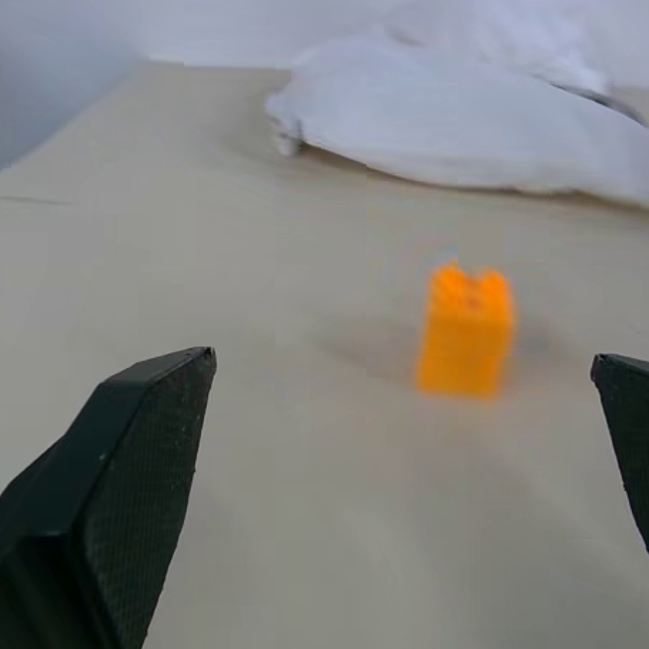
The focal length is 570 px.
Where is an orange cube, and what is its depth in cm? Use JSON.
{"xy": [469, 325], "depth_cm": 20.7}
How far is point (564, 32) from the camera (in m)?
0.508
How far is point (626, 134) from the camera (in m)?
0.362
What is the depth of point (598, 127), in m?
0.366
